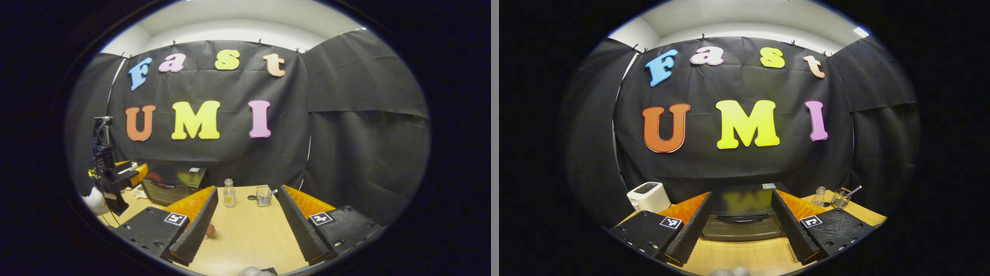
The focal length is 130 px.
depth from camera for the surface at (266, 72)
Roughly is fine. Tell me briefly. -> The camera is 33 in from the surface at (266, 72).
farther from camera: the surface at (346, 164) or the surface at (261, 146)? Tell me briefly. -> It's the surface at (261, 146).
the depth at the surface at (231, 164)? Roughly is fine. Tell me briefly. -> 34 in from the camera.
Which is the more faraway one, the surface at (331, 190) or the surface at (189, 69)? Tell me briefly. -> It's the surface at (189, 69).
